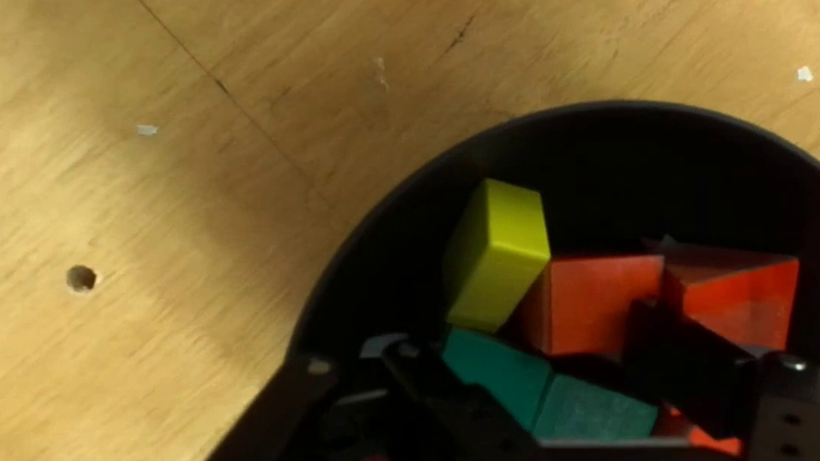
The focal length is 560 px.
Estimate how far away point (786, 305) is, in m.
0.151
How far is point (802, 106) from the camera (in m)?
0.199
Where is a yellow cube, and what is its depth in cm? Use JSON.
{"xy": [499, 250], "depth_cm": 13.8}
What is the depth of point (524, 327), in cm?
16.5
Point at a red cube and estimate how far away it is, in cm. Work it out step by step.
Pixel: (601, 303)
Opposite edges: (587, 256), (587, 353)
Size in the image = 353 - 256 = 97 px
True size ~ 2.7 cm
Distance from the camera = focal length * true size / size in the image = 560 * 2.7 / 97 = 15.6 cm
